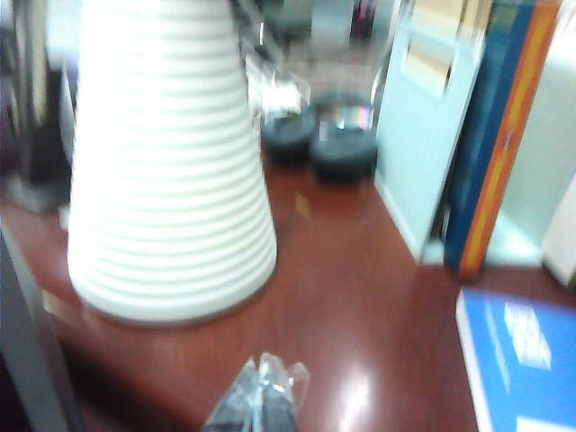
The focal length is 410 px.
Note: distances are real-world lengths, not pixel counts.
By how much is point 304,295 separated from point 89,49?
219 millimetres

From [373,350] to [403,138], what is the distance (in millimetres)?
237

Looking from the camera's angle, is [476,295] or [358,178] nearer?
[476,295]

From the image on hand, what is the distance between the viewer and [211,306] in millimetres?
287

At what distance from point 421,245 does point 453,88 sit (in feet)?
0.45

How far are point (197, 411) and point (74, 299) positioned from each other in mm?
139

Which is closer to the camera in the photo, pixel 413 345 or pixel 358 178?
pixel 413 345

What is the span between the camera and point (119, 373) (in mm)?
250

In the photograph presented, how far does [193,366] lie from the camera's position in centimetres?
25.6

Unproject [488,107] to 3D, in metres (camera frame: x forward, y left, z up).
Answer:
(0.303, -0.142, 0.081)

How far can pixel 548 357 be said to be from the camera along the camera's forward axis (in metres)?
0.27

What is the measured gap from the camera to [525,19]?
0.884 feet

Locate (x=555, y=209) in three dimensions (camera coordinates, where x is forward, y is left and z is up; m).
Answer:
(0.372, -0.236, 0.007)

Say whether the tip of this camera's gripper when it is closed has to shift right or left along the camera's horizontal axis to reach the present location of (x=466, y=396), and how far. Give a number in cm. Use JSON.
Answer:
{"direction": "right", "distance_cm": 11.2}

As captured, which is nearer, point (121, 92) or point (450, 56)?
point (121, 92)

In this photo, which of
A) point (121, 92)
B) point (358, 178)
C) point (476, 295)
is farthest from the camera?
point (358, 178)

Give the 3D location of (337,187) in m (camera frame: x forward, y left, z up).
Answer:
(0.496, -0.050, 0.036)

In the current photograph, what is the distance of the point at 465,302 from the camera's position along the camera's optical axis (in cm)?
32.0

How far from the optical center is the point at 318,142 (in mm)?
511

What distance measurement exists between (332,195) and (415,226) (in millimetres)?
113

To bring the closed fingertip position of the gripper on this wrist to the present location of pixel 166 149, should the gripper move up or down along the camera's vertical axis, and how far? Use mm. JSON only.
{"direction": "up", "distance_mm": 79}

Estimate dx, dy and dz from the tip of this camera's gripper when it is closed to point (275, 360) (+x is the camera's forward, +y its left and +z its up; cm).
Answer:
(16.9, 0.4, -5.5)

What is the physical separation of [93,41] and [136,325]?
0.593 feet

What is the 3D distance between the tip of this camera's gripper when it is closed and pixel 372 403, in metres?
0.17

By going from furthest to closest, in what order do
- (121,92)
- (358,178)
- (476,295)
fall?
1. (358,178)
2. (476,295)
3. (121,92)

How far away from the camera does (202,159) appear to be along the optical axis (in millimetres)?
260

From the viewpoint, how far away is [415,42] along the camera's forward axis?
39.9 cm
